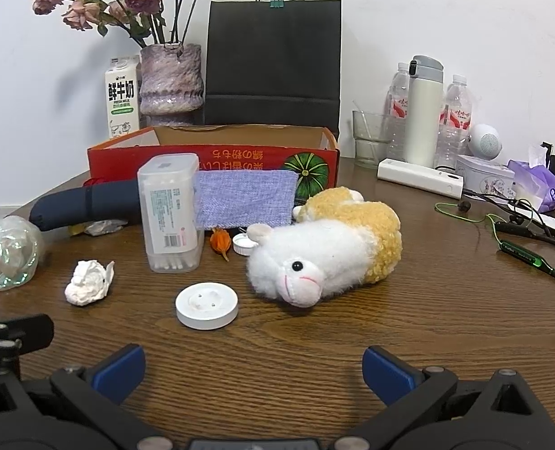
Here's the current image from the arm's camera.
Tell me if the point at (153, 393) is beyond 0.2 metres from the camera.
No.
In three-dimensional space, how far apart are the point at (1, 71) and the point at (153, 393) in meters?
1.134 metres.
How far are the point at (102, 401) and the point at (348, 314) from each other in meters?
0.181 metres.
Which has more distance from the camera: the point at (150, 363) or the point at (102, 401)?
The point at (150, 363).
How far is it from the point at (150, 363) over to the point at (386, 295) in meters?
0.173 metres.
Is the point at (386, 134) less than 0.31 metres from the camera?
No.
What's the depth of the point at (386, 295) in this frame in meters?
0.240 metres.
